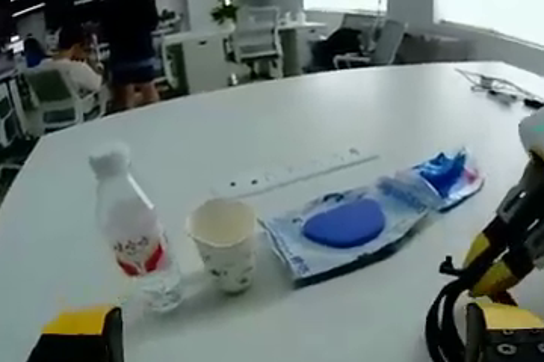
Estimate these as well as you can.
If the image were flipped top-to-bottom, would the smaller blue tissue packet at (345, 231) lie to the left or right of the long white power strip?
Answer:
right
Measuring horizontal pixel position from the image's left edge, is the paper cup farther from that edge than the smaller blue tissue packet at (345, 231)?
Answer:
no
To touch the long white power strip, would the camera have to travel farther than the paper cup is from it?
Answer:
yes
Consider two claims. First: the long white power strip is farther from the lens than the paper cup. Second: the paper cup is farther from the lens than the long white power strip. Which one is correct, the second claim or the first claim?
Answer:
the first claim
